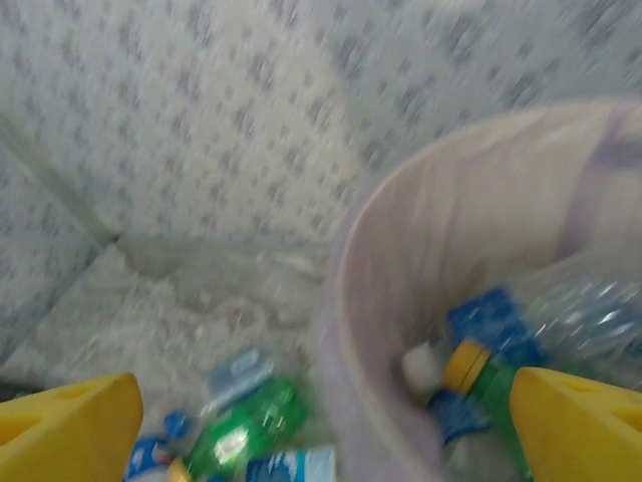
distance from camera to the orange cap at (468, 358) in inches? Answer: 9.0 inches
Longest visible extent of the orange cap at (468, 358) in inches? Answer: 1.3 inches
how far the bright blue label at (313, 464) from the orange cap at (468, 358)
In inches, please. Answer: 9.0 inches
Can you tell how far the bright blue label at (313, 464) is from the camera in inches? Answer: 14.8 inches
